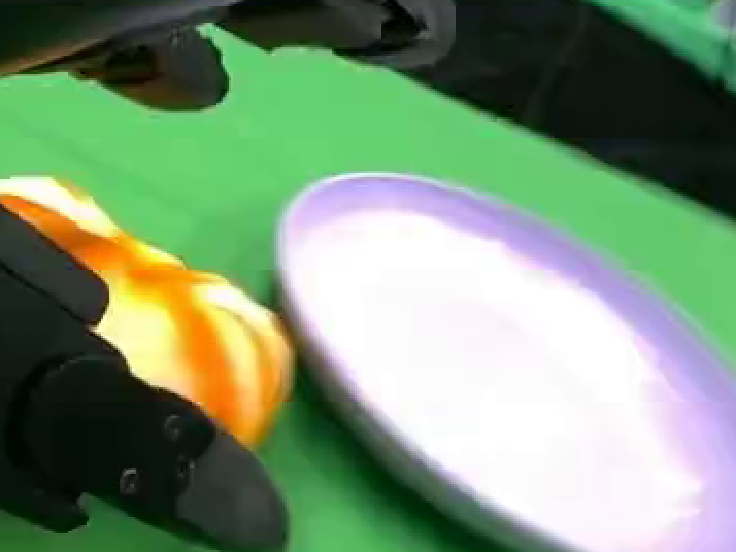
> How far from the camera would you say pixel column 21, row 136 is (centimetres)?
~30.7 cm
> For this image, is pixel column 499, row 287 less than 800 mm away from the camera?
yes
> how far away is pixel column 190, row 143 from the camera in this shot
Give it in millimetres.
~364 mm
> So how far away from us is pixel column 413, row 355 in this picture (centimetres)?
~30.1 cm
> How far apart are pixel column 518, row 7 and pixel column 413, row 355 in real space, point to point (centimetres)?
~78.2 cm
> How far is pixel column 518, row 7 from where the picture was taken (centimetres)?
~97.8 cm
